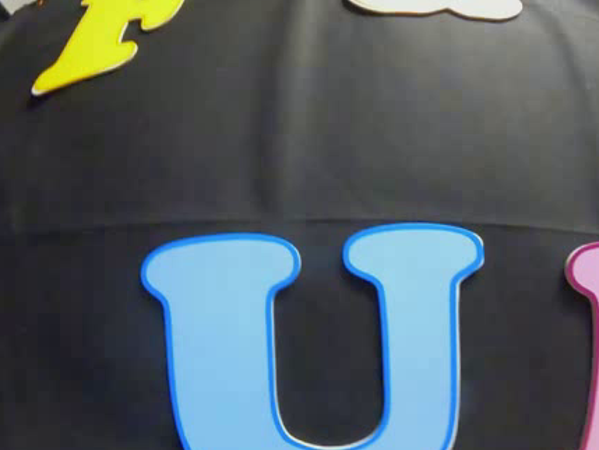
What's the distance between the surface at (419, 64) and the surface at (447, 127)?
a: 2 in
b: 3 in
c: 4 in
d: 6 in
c
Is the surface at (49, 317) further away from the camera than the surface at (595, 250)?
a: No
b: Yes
b
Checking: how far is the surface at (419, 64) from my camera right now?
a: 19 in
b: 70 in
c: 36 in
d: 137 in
a
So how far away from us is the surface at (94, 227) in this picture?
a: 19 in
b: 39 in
a
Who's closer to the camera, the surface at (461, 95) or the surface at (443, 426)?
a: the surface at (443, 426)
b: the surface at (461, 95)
a
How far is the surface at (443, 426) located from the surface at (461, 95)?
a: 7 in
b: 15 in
b
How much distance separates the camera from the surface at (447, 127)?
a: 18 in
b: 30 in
a
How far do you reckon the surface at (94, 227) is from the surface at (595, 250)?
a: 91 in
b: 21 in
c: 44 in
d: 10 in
b
